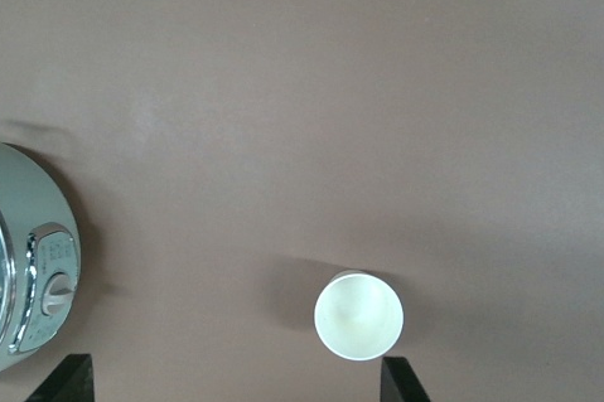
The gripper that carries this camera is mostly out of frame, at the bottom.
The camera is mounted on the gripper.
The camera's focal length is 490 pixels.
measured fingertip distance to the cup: 0.303 meters.
